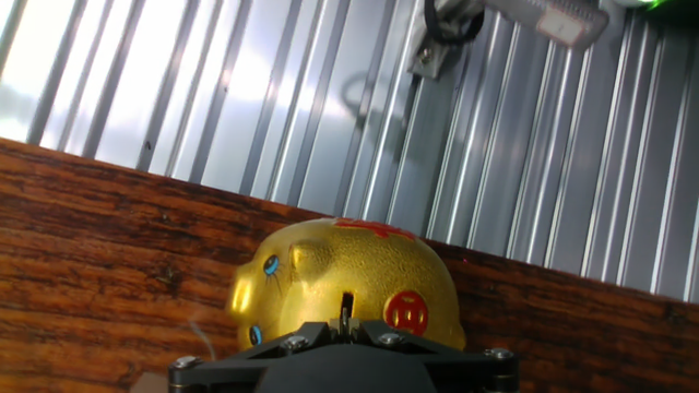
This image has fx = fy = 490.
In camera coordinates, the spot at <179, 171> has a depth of 39cm.
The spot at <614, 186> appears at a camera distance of 48cm.
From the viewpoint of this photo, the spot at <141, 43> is 39cm away.
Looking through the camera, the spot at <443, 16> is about 40cm away.
